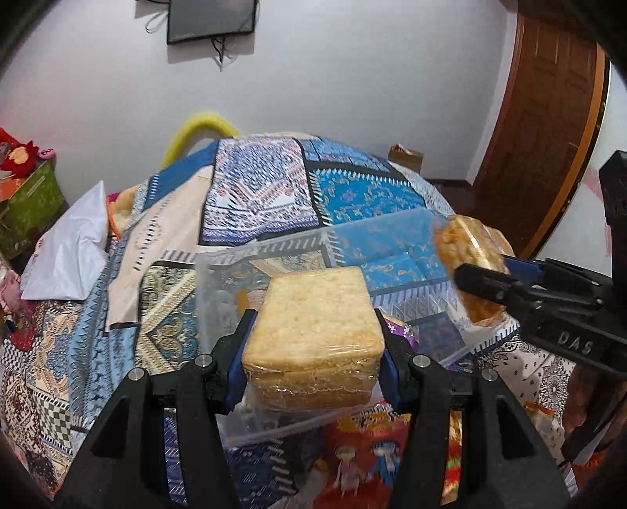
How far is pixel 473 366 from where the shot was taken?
198mm

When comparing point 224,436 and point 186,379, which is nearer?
point 186,379

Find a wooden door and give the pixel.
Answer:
(549, 118)

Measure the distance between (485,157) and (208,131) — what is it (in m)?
2.10

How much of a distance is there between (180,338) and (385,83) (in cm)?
147.3

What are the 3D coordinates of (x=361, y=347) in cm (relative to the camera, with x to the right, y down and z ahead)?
(1.8, 3.5, 8.4)

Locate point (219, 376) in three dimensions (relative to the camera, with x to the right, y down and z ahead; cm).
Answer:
(-3.3, 4.2, 7.0)

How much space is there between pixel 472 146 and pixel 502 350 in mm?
2065

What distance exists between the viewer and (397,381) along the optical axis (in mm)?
68

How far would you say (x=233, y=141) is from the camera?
0.45 meters

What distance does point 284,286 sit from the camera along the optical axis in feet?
0.41

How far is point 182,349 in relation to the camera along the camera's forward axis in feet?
0.71

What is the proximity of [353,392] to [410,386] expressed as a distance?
0.03m

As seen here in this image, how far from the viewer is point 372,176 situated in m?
0.44

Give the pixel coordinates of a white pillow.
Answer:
[75,247]

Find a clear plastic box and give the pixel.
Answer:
[274,251]

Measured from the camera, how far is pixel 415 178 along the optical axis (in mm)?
511

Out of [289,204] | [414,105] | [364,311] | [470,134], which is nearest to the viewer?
[364,311]

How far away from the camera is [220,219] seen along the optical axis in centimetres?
31.7

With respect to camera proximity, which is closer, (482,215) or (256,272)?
(256,272)
